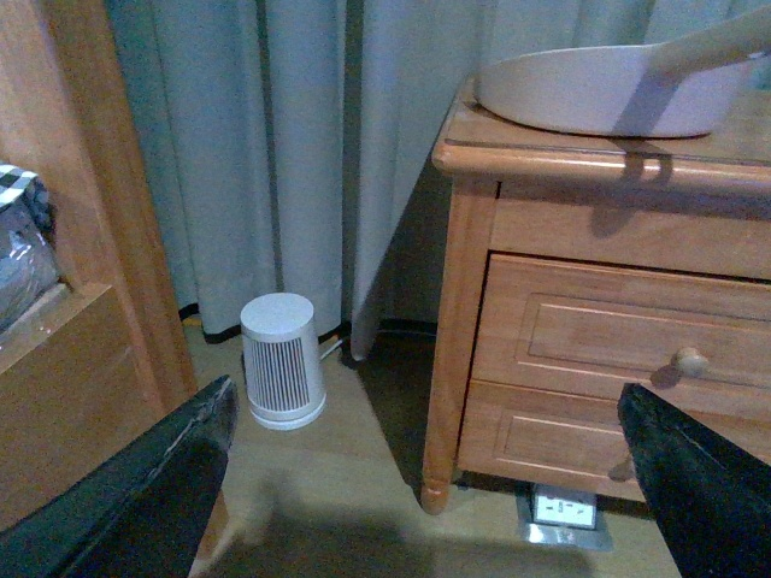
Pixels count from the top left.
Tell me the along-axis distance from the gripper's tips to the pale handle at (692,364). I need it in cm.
Around 24.4 cm to go.
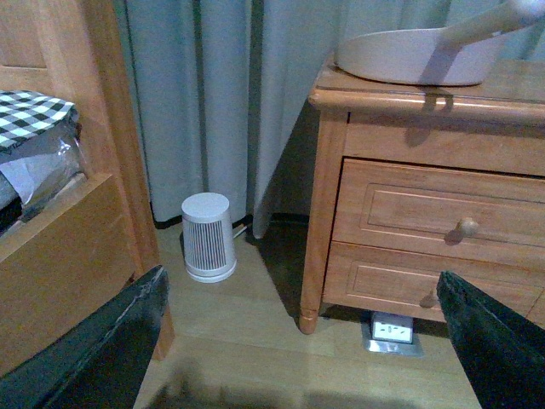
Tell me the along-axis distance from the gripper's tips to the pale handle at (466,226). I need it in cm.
Around 31.3 cm to go.
